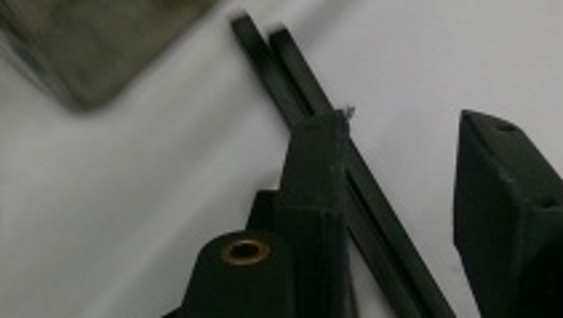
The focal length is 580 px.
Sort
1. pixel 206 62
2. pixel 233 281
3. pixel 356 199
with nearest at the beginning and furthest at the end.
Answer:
pixel 233 281 → pixel 356 199 → pixel 206 62

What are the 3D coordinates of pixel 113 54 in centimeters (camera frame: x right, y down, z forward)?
(-4.2, -2.7, 15.2)

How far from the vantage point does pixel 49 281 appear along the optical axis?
0.147 metres

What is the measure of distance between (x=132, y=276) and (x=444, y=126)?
89mm

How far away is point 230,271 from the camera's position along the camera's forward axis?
6.9 centimetres

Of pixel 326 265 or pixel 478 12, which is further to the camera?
pixel 478 12

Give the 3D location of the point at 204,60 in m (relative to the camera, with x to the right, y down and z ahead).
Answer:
(-0.022, -0.029, 0.170)

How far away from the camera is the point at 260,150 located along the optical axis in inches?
6.18

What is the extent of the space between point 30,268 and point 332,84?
0.089 meters

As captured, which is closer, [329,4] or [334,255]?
[334,255]

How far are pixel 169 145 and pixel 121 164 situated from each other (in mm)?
13

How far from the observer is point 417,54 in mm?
166

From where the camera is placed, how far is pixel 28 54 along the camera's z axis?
0.141 m

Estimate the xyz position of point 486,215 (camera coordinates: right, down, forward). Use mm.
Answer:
(29, 8, 80)

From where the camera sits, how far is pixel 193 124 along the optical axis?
162 millimetres

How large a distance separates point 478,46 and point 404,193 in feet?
0.173

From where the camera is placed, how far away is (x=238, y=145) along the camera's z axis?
15.8cm

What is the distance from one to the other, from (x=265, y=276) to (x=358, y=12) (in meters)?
0.123

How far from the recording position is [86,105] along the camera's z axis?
16.0cm

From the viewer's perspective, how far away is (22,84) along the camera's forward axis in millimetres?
170

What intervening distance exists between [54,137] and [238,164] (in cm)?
5.0

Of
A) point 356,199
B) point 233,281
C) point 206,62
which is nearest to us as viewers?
point 233,281

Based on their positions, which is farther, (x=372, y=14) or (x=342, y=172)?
(x=372, y=14)
